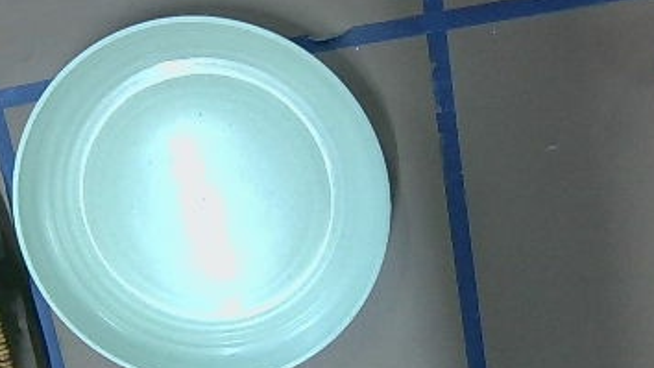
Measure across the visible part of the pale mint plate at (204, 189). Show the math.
Real span ≈ 19.5 cm
Edge pixels: (13, 201), (388, 201)
Apparent span = 388 - 13 = 375 px
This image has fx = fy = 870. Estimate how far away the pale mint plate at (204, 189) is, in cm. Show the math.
Distance = focal length · real span / apparent span = 870 · 19.5 / 375 = 45.2 cm
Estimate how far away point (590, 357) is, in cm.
46.9
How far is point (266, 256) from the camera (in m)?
0.46
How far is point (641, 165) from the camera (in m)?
0.44
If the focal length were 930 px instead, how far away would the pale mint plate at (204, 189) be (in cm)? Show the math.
Distance = focal length · real span / apparent span = 930 · 19.5 / 375 = 48.4 cm
